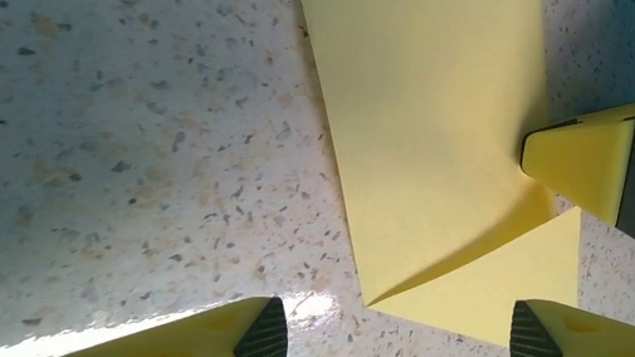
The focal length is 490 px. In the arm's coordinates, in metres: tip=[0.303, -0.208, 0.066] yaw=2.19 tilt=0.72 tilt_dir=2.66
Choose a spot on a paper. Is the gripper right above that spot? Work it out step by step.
Paper: pixel (429, 43)
Going straight down, the gripper lands at: (276, 238)
Error right in the picture ≈ 0.053 m
Error up in the picture ≈ 0.054 m
Picture right, in the arm's axes = (cos(yaw), sin(yaw)) = (cos(2.19), sin(2.19)) = (-0.580, 0.814)
Picture up, in the arm's axes = (-sin(yaw), cos(yaw)) = (-0.814, -0.580)
Move = error right × picture right + error up × picture up = 0.053 × (-0.580, 0.814) + 0.054 × (-0.814, -0.580) = (-0.075, 0.012) m
Target = tip + move = (0.303, -0.208) + (-0.075, 0.012) = (0.228, -0.196) m
Length of the move = √((-0.075)² + 0.012²) = 0.076 m
Lined up (within 0.02 m)? 0.076 ≥ 0.02, so no
